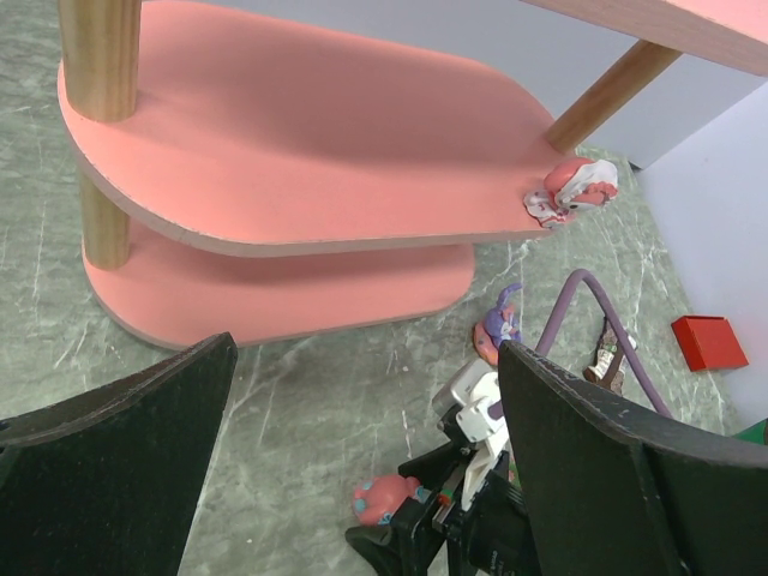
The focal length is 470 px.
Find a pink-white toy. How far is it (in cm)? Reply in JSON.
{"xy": [582, 185], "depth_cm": 31.7}
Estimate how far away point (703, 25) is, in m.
0.193
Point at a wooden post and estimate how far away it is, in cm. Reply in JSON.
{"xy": [646, 59], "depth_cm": 34.5}
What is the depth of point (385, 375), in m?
0.467
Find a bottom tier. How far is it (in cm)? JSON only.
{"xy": [177, 294], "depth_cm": 37.9}
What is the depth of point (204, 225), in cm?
22.9
